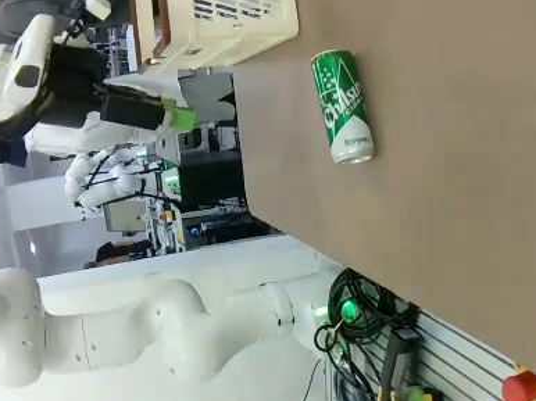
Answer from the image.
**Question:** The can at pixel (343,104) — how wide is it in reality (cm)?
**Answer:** I'd put it at 5.1 cm.

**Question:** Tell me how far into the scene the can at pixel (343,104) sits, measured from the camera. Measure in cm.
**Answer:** I'd say 54.5 cm.

